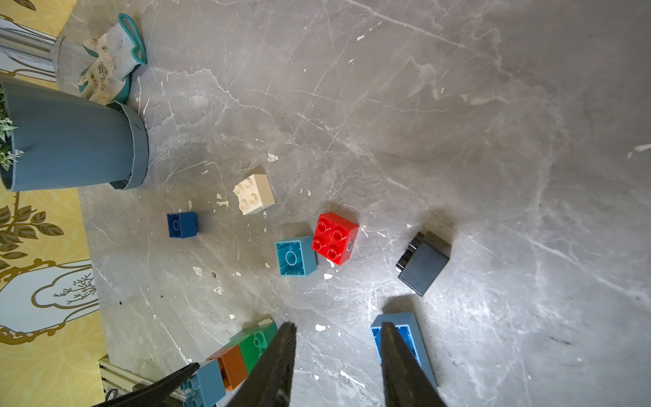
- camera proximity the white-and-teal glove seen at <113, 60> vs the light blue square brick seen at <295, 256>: the light blue square brick
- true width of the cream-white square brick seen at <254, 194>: 0.037 metres
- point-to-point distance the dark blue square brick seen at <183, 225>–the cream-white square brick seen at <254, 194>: 0.141 metres
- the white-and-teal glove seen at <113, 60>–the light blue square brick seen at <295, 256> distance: 0.425 metres
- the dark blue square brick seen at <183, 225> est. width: 0.042 metres
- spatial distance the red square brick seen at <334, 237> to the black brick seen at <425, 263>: 0.074 metres
